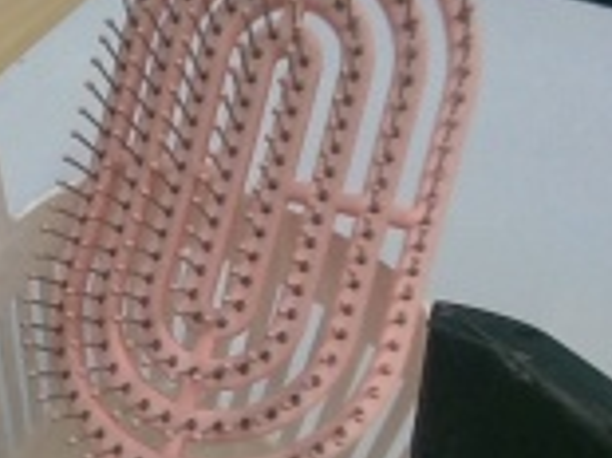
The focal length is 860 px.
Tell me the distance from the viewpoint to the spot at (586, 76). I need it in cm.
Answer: 45.4 cm
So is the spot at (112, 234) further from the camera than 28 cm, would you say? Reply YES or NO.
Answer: NO
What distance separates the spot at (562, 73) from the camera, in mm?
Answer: 456 mm
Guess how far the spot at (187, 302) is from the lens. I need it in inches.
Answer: 6.0 in
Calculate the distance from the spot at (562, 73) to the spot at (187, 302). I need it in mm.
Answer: 344 mm
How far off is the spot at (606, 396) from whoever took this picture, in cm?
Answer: 8.5 cm
